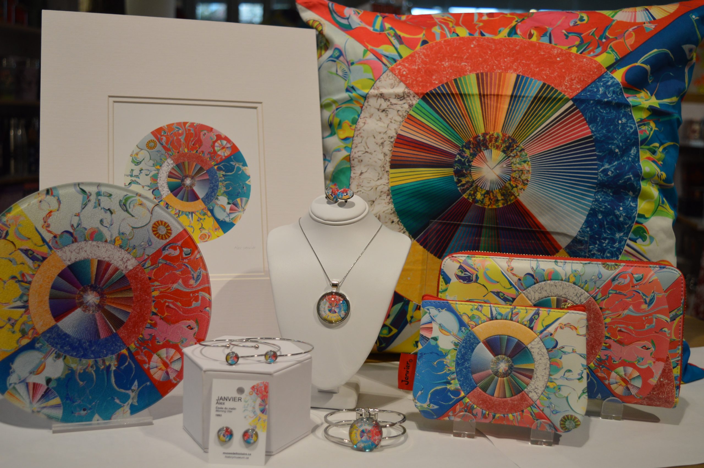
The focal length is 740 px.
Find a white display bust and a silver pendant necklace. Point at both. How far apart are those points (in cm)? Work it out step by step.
White display bust: pixel (312, 283), depth ~ 62.6 cm
Silver pendant necklace: pixel (333, 297), depth ~ 61.4 cm
Offset across the image ~ 2.2 cm
Depth offset = 62.6 - 61.4 = 1.2 cm
Straight-line distance = sqrt(offset across the image**2 + depth offset**2) = sqrt(2.2**2 + 1.2**2) = 2.5 cm
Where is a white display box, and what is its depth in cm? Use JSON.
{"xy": [249, 369], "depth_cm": 54.2}
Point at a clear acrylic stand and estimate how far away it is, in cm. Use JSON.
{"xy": [536, 431], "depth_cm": 58.5}
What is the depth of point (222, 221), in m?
0.732
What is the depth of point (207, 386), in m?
0.546
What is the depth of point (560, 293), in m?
0.622
